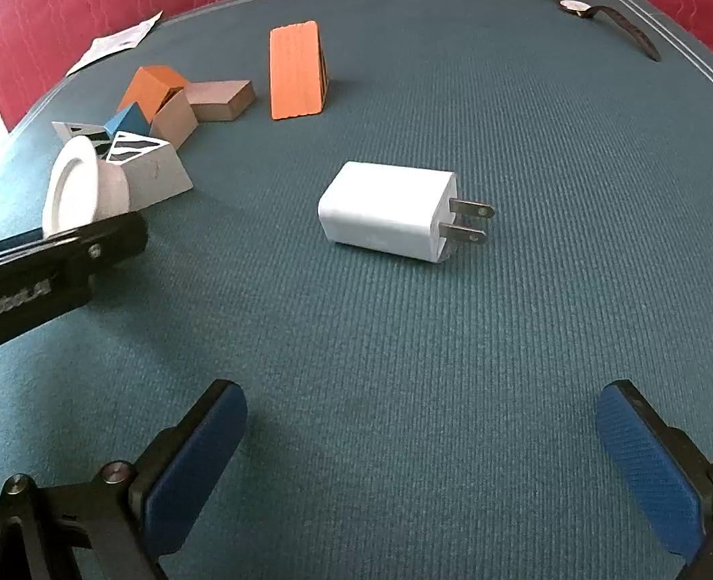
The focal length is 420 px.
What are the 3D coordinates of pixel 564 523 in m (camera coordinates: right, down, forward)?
(0.051, 0.063, 0.087)

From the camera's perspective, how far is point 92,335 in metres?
0.154

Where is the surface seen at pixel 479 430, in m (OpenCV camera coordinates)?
(0.033, 0.039, 0.108)

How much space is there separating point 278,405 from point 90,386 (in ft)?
0.277

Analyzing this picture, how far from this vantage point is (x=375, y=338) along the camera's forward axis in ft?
0.430

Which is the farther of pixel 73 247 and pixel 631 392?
pixel 73 247

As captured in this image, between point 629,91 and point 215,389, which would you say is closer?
point 215,389

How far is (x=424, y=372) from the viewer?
4.77 inches

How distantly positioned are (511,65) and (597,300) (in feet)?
0.578

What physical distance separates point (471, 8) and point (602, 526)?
0.374m

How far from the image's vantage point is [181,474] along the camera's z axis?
7.8 cm

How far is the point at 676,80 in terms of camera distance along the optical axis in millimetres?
196

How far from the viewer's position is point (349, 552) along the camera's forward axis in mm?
95

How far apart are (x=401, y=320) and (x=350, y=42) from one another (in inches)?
9.42

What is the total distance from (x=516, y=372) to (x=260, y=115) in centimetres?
19.8

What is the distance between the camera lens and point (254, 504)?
10.7 cm

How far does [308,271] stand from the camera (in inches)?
5.97

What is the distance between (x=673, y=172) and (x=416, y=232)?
135 mm

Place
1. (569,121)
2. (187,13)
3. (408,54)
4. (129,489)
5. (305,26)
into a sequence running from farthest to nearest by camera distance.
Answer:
1. (187,13)
2. (408,54)
3. (305,26)
4. (569,121)
5. (129,489)

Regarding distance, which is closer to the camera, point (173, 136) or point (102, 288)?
point (102, 288)

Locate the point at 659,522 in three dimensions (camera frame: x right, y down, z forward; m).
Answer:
(0.060, 0.051, 0.060)

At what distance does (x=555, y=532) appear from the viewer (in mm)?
87

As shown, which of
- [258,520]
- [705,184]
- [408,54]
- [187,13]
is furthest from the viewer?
[187,13]
